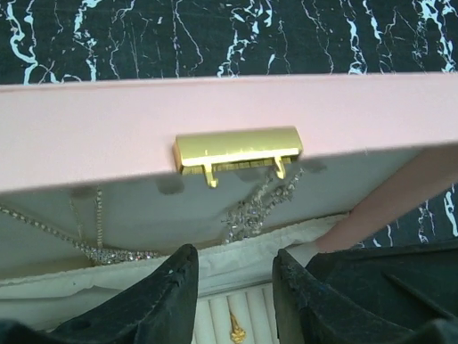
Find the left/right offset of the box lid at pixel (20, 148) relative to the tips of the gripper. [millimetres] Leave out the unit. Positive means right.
-46
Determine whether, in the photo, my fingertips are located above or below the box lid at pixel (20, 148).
below
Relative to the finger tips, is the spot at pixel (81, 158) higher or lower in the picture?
higher
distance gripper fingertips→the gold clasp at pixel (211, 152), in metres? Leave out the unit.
0.066
